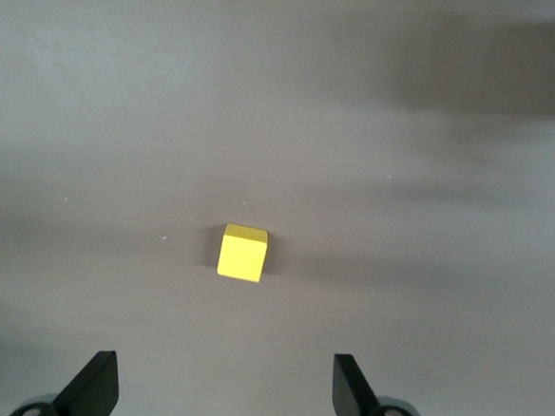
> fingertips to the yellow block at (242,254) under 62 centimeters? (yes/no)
Yes.
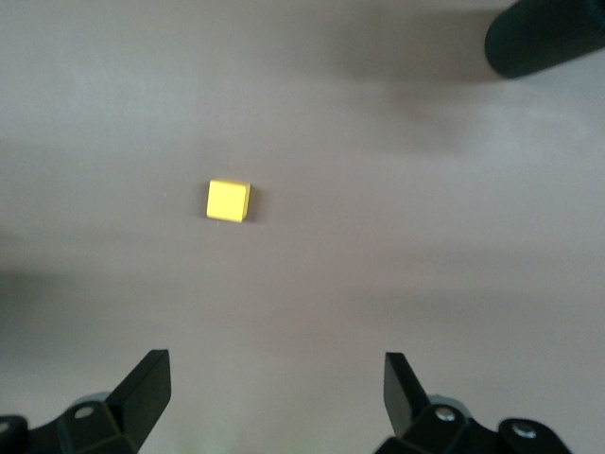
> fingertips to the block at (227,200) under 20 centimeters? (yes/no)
No.
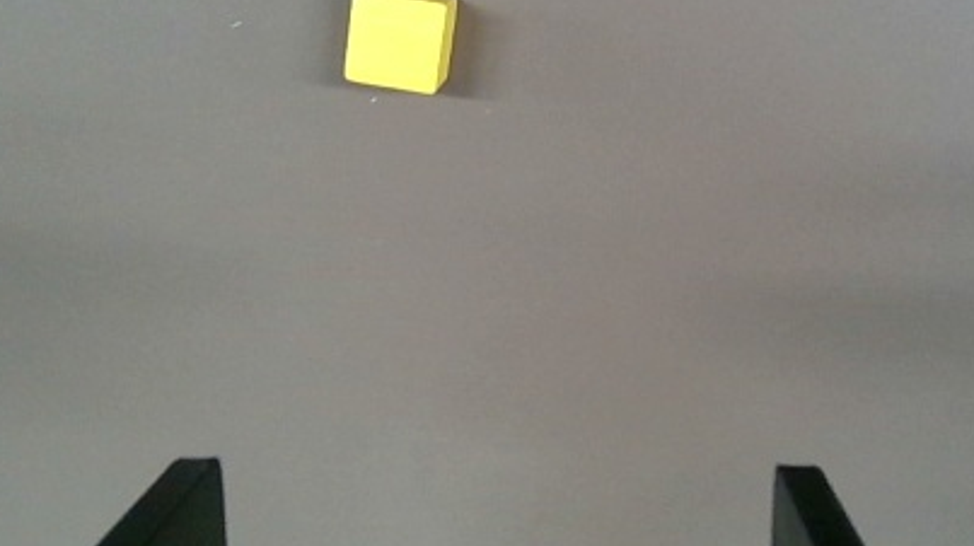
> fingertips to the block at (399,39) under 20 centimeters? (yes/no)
No.
